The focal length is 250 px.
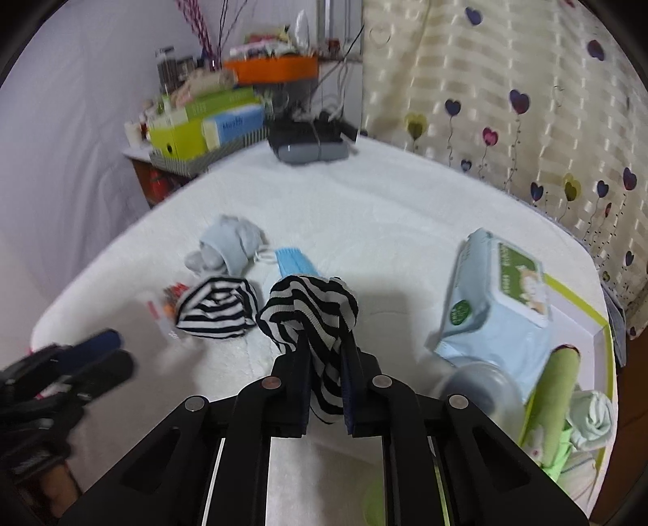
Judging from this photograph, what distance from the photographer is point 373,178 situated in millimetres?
378

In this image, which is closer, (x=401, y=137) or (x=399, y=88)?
(x=399, y=88)

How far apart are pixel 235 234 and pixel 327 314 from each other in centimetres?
14.6

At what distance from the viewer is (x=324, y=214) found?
31.1cm

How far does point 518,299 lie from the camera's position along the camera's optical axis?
141mm

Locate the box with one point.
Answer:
(600, 336)

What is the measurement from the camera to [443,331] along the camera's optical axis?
0.19 meters

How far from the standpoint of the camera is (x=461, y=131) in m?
0.47

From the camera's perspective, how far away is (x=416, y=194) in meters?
0.35

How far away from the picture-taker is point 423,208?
0.33m

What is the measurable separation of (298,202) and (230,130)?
0.28 metres

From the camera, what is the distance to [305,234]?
286mm

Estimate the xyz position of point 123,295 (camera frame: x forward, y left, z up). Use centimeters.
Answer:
(22.2, 23.2, -2.9)

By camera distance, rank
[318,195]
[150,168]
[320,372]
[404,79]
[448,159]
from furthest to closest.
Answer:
[150,168] > [448,159] > [404,79] > [318,195] > [320,372]

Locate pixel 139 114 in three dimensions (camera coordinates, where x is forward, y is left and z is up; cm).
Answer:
(65.6, 74.8, 64.4)

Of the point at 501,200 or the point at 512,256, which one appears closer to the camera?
the point at 512,256

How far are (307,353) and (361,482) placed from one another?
120mm

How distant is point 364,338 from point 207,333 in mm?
127
